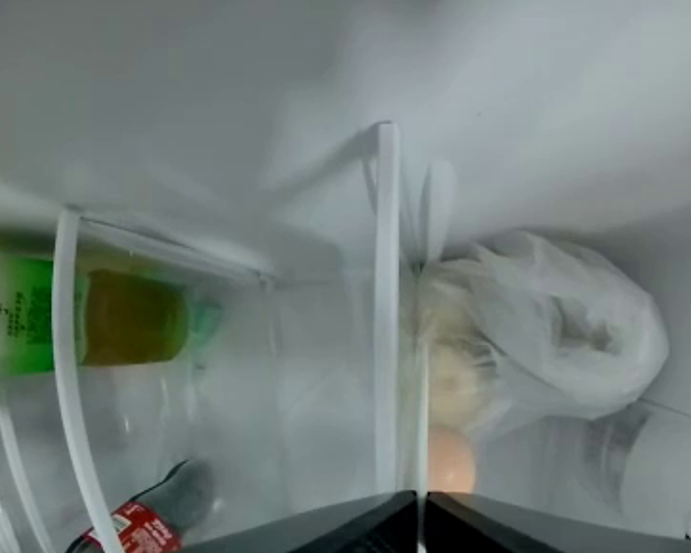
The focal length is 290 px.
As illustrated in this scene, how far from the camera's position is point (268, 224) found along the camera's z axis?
0.722 feet

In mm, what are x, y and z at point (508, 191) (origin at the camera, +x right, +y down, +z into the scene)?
(86, -51, 145)

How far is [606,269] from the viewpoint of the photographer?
0.458 feet

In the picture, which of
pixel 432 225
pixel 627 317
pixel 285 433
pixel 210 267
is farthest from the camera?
pixel 285 433

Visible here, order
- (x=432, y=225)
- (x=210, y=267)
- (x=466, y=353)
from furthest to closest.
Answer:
(x=210, y=267) → (x=466, y=353) → (x=432, y=225)

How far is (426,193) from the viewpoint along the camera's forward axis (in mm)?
162

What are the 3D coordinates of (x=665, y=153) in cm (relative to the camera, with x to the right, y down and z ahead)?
(12.7, -6.4, 7.6)

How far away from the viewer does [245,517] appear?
13.41 inches

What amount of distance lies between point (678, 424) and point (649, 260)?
130 millimetres

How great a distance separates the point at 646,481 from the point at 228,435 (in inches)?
20.07

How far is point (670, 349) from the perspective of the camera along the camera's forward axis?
119mm

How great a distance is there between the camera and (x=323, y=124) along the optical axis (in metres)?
0.114

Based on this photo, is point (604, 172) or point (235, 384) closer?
point (604, 172)

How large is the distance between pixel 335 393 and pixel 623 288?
13.36 inches

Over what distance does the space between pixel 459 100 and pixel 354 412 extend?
35.8cm

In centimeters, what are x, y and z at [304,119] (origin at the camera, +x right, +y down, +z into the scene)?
(-1.7, -5.9, 11.0)

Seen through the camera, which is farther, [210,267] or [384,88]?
[210,267]

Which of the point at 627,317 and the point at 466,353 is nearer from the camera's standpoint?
the point at 627,317

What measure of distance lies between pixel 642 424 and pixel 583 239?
164mm

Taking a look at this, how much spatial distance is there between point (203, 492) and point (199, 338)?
0.737 ft

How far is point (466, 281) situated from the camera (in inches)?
9.37

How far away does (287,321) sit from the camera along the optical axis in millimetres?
399

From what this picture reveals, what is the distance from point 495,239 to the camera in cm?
20.9
